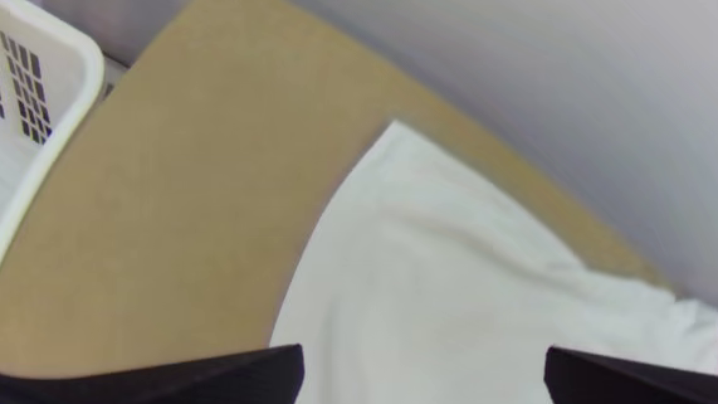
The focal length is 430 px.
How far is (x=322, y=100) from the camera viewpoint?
0.355 meters

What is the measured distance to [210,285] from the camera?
277 mm

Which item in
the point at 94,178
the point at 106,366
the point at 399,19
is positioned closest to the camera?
the point at 106,366

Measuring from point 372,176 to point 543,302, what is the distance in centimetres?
20.2

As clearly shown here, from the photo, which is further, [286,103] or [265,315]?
[286,103]

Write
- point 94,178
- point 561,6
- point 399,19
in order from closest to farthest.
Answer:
point 94,178 < point 561,6 < point 399,19

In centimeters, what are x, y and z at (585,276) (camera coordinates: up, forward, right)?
(-7.6, 41.0, 23.8)

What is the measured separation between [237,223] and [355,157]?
0.109 meters

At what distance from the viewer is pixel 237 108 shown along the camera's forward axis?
0.324 metres

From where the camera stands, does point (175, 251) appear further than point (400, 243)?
No

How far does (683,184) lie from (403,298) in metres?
0.375

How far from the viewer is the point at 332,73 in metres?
0.367

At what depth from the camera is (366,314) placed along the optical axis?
1.020 ft

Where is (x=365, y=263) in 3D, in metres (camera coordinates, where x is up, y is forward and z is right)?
(-0.046, 0.323, 0.004)

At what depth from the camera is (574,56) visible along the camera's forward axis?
35.9 cm

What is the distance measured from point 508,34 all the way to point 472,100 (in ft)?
0.328

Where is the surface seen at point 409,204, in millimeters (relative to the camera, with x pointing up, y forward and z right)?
(-2, 354, 41)

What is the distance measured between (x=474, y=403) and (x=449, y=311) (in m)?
0.080

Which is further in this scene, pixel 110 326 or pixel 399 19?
pixel 399 19

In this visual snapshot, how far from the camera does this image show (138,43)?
22.99 inches

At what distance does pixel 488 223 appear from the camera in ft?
1.249

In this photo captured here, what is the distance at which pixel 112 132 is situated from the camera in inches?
11.08

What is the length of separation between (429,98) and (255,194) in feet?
0.622
